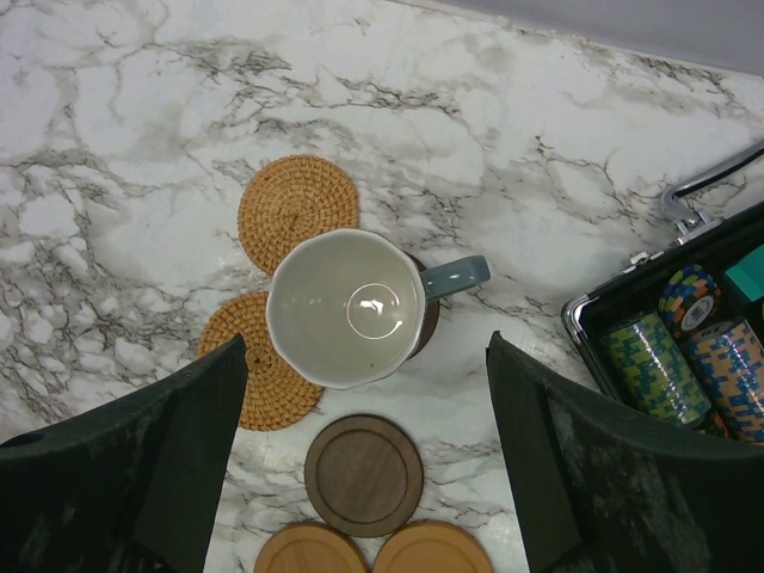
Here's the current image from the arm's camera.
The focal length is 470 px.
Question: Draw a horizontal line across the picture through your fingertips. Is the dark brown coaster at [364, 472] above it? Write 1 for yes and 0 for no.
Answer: 0

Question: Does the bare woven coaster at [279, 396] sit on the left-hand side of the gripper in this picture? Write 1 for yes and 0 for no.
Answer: 1

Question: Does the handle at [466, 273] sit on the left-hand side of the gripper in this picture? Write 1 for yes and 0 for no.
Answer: 0

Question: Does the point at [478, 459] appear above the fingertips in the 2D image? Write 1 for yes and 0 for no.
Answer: 0

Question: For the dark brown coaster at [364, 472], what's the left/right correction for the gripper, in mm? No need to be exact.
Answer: 9mm to the left

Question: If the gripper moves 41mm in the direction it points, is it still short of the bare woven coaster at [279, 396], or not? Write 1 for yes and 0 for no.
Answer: 1

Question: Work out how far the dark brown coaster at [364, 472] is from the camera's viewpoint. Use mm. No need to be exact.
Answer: 346mm

